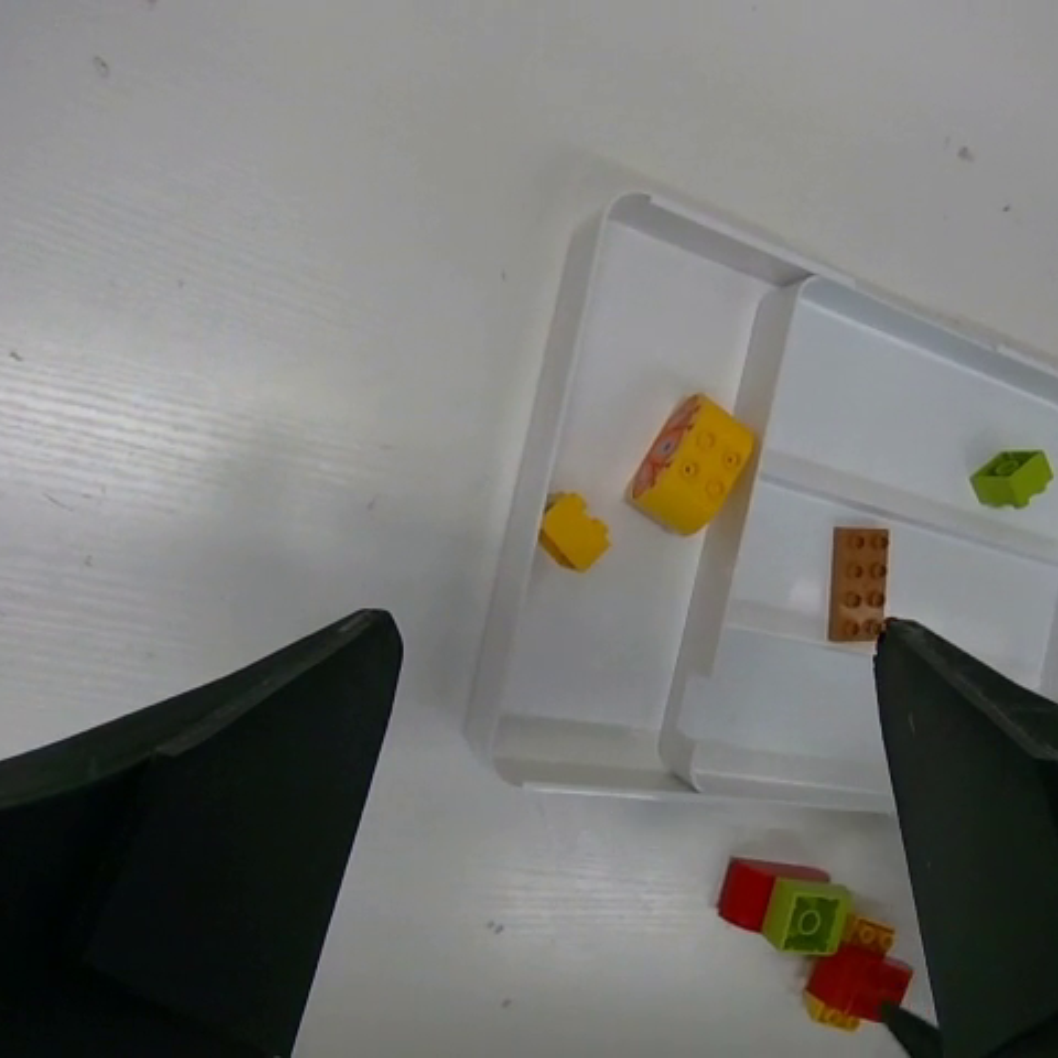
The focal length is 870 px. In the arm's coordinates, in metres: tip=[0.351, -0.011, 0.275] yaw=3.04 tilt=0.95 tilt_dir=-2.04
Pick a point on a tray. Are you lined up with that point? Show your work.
Tray: at (583, 761)
Going straight down, the gripper lands at: (390, 562)
Error right in the picture: about 0.092 m
Error up in the picture: about -0.100 m
Picture right, in the arm's axes = (cos(yaw), sin(yaw)) = (cos(3.04), sin(3.04)) = (-0.995, 0.101)
Picture up, in the arm's axes = (-sin(yaw), cos(yaw)) = (-0.101, -0.995)
Move = error right * picture right + error up * picture up = 0.092 * (-0.995, 0.101) + (-0.100) * (-0.101, -0.995) = (-0.081, 0.109) m
Target = tip + move = (0.351, -0.011) + (-0.081, 0.109) = (0.270, 0.098) m
Distance to move = sqrt((-0.081)^2 + 0.109^2) = 0.136 m
Lined up (within 0.02 m)? 0.136 >= 0.02, so no
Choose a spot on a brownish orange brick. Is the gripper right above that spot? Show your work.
Brownish orange brick: at (856, 580)
Going straight down, the gripper lands at: (390, 562)
Error right in the picture: about 0.247 m
Error up in the picture: about -0.014 m
Picture right, in the arm's axes = (cos(yaw), sin(yaw)) = (cos(3.04), sin(3.04)) = (-0.995, 0.101)
Picture up, in the arm's axes = (-sin(yaw), cos(yaw)) = (-0.101, -0.995)
Move = error right * picture right + error up * picture up = 0.247 * (-0.995, 0.101) + (-0.014) * (-0.101, -0.995) = (-0.244, 0.039) m
Target = tip + move = (0.351, -0.011) + (-0.244, 0.039) = (0.107, 0.028) m
Distance to move = sqrt((-0.244)^2 + 0.039^2) = 0.247 m
Lined up (within 0.02 m)? 0.247 >= 0.02, so no
